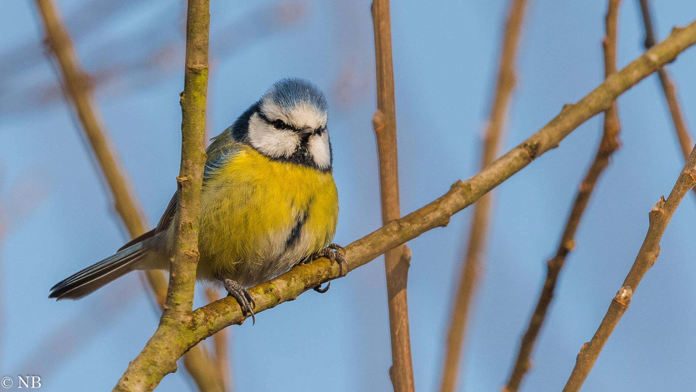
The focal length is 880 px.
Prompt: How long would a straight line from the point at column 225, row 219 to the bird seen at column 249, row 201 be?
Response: 0.9 centimeters

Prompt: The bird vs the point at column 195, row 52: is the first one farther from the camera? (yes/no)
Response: yes

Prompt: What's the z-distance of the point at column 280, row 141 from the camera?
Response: 29.0 centimeters

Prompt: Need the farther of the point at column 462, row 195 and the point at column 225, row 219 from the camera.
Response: the point at column 225, row 219

